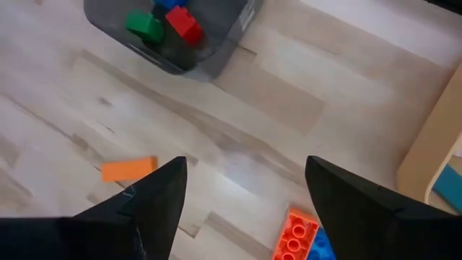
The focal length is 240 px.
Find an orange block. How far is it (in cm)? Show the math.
Position in the image: (128, 170)
Edges: (101, 173), (157, 166)
Apparent size = √((157 - 101)² + (173 - 166)²) = 56 px
Actual size ≈ 7.5 cm
Depth = focal length × actual size / apparent size = 240 × 7.5 / 56 = 32.1 cm
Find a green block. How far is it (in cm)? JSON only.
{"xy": [143, 24], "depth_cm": 26.4}
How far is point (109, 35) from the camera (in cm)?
22.8
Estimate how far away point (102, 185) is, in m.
0.314
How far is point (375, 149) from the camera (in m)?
0.250
